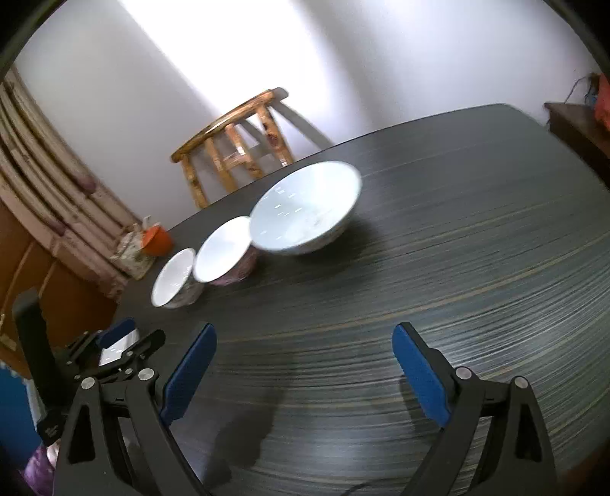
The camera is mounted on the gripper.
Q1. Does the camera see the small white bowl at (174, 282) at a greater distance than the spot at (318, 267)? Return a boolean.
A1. true

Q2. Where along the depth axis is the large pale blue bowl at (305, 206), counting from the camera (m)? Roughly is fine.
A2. Looks like 0.32m.

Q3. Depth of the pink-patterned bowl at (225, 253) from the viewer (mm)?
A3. Around 349mm.

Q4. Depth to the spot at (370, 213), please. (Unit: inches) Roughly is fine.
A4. That's 11in.

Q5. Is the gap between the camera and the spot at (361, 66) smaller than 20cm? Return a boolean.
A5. false

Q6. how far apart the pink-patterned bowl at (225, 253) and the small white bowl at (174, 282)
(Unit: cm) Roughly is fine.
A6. Just about 12cm.

